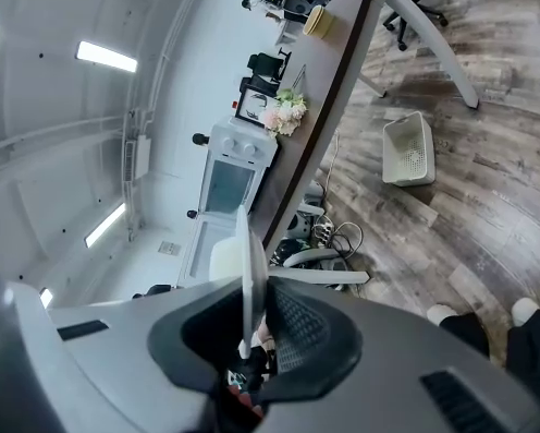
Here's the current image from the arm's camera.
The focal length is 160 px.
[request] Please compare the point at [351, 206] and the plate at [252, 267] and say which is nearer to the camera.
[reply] The plate at [252, 267]
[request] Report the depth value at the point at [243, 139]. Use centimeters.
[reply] Roughly 53.1 cm
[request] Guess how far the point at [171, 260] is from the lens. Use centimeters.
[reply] Roughly 383.2 cm
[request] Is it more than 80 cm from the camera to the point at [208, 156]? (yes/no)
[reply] No
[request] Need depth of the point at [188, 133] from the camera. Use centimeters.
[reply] Roughly 315.5 cm
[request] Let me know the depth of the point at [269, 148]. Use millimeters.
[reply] Roughly 566 mm
